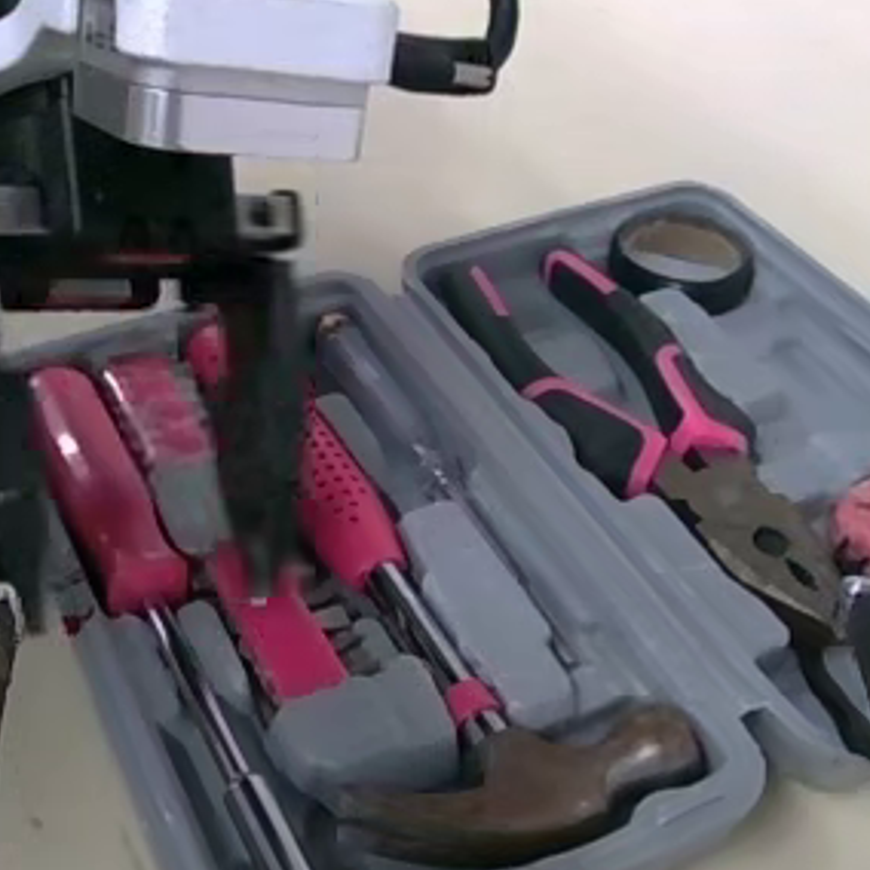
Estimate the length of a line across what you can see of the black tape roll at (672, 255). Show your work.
Physical span ≈ 4.4 cm
Edge pixels: (613, 239), (751, 278)
Span in pixels = √((751 − 613)² + (278 − 239)²) = 143 px
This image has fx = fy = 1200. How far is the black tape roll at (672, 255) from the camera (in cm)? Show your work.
Depth = focal length × physical span / span in pixels = 1200 × 4.4 / 143 = 36.9 cm
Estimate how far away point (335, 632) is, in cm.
27.1
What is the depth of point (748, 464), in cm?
30.6
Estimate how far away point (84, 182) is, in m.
0.222
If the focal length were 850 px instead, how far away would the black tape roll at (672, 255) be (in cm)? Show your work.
Depth = focal length × physical span / span in pixels = 850 × 4.4 / 143 = 26.2 cm
